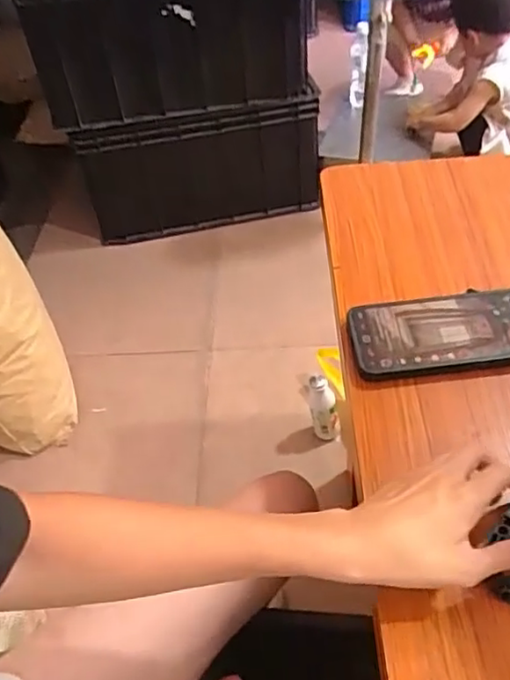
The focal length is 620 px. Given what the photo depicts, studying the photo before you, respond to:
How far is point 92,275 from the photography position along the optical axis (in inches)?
65.94

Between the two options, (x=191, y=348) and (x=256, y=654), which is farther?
(x=191, y=348)

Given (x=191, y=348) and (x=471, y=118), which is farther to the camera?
(x=471, y=118)

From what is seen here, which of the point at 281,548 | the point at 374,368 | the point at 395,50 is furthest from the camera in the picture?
the point at 395,50

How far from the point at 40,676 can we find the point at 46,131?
1.824 meters

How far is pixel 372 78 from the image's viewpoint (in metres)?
1.436

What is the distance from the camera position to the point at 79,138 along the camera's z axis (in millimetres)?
1543

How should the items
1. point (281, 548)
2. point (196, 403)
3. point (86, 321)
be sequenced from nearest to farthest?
point (281, 548) < point (196, 403) < point (86, 321)

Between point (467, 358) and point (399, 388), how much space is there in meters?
0.063

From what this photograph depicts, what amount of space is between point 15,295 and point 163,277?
497mm

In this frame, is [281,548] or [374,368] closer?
[281,548]

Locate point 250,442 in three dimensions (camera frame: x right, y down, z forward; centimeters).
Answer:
(-0.8, 21.0, 123.9)

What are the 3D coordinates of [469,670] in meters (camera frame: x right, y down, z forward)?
(0.126, 0.196, 0.339)

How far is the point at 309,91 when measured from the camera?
156.9 cm

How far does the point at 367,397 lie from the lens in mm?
495

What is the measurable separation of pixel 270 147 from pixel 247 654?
134.3cm

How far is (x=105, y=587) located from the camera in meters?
0.355

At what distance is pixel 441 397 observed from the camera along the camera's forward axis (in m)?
0.485

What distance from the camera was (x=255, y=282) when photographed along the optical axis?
5.287 feet

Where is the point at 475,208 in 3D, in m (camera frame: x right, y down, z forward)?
(0.241, -0.141, 0.670)

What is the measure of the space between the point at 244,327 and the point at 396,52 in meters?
1.280

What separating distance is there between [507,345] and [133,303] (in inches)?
46.71

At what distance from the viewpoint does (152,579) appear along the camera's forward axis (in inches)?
13.96
